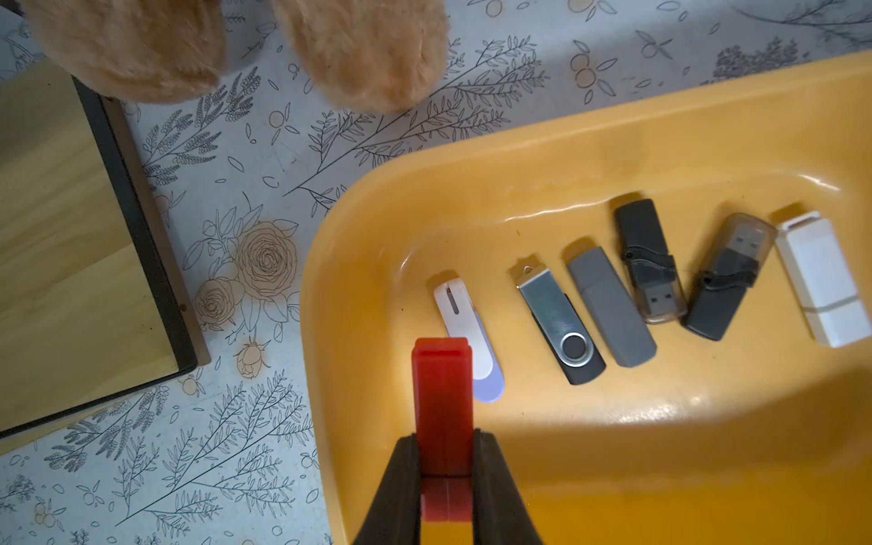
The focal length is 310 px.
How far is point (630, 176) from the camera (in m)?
0.14
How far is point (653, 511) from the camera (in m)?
0.14
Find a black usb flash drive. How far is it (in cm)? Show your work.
Position in the image: (646, 258)
Opposite edges: (627, 269), (670, 254)
Size in the image = √((670 − 627)² + (269 − 254)²) = 46 px
Actual size ≈ 2.0 cm
Depth = focal length × actual size ÷ size in the image = 310 × 2.0 ÷ 46 = 13.5 cm
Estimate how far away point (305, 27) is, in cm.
11.9
